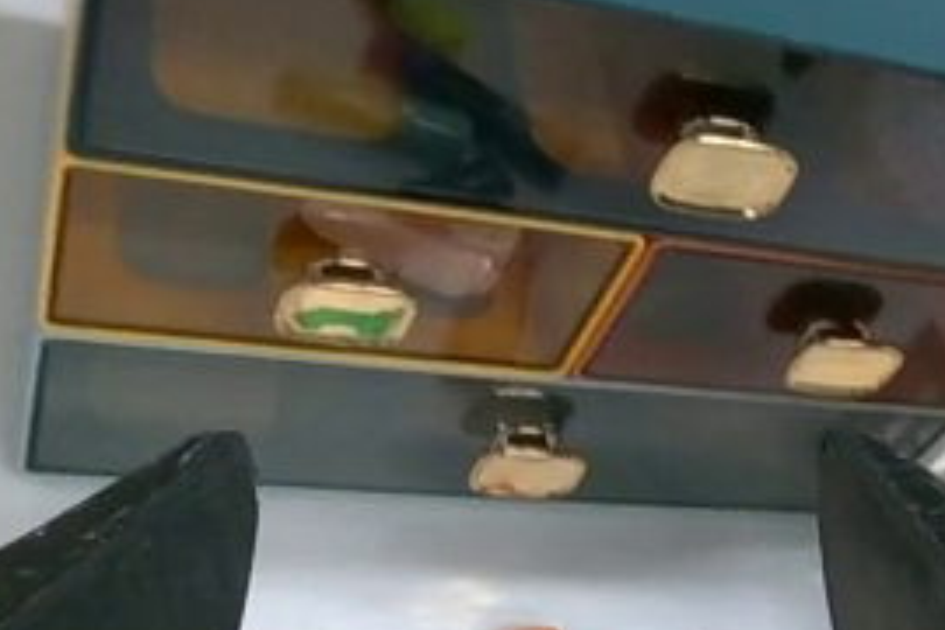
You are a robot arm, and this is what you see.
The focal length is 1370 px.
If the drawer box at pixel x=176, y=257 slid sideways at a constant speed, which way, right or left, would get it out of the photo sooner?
left

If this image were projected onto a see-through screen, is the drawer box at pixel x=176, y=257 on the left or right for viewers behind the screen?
right

